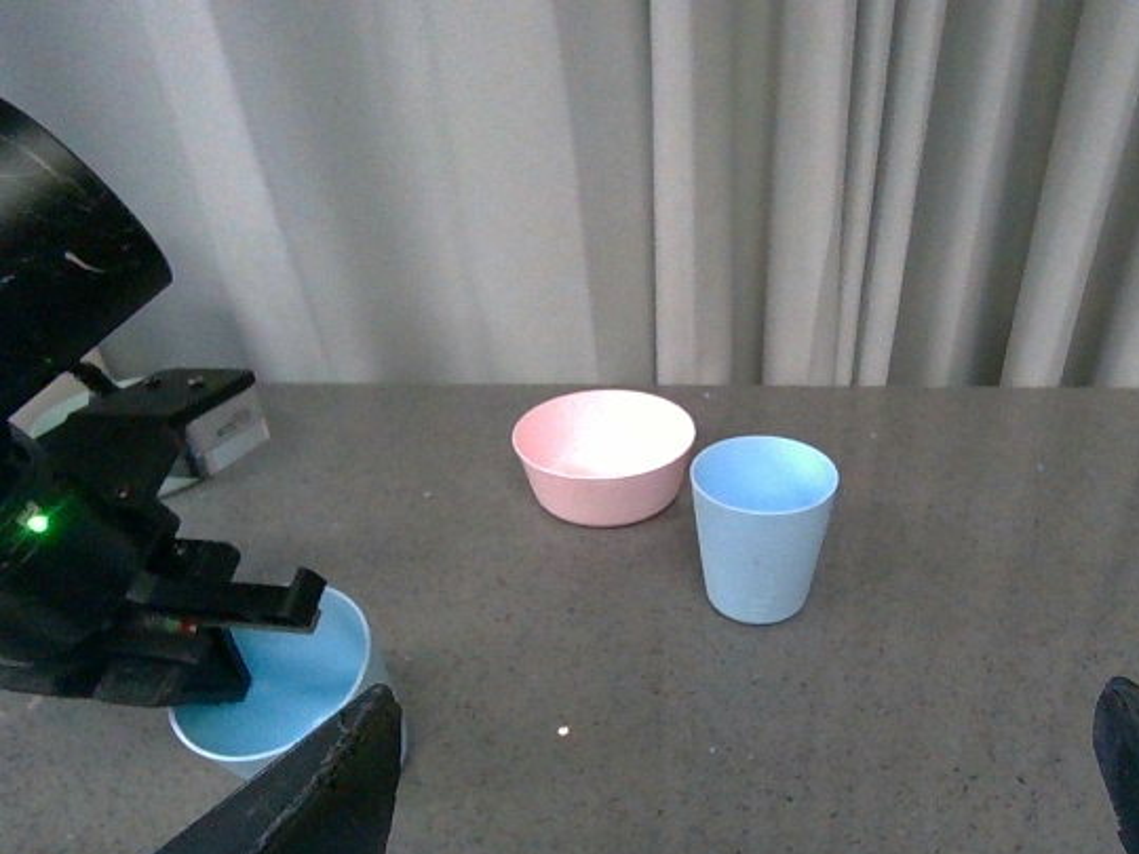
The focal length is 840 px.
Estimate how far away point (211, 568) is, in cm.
29.0
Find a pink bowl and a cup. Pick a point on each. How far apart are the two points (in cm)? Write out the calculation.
Pink bowl: pixel (602, 454), depth: about 61.9 cm
Cup: pixel (762, 486), depth: about 48.7 cm
Offset in the image plane: about 10.8 cm
Depth offset = 61.9 - 48.7 = 13.2 cm
Total distance = sqrt(offset in the image plane^2 + depth offset^2) = sqrt(10.8^2 + 13.2^2) = 17.1 cm
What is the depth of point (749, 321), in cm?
72.3
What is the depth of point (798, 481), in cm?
47.6
